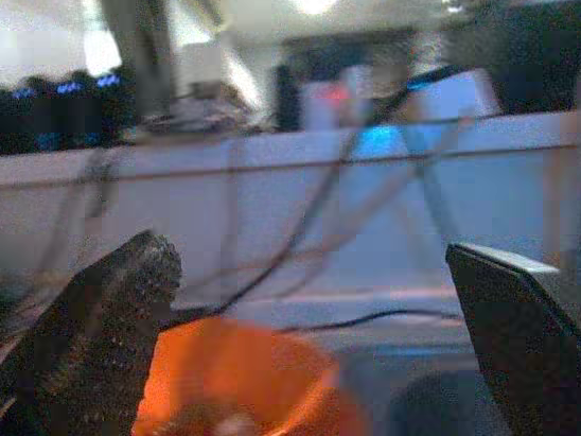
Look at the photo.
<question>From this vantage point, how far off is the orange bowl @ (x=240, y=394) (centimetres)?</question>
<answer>About 35.9 cm</answer>
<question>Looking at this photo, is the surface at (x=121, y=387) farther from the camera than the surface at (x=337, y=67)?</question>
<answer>No</answer>
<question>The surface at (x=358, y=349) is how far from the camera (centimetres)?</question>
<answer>About 45.9 cm</answer>
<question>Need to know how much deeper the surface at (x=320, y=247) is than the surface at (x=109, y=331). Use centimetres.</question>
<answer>About 44.0 cm</answer>
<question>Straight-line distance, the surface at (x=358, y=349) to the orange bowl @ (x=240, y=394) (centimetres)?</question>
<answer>About 15.3 cm</answer>
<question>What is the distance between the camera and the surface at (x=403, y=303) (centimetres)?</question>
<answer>About 51.7 cm</answer>
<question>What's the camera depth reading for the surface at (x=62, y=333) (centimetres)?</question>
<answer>About 6.3 cm</answer>
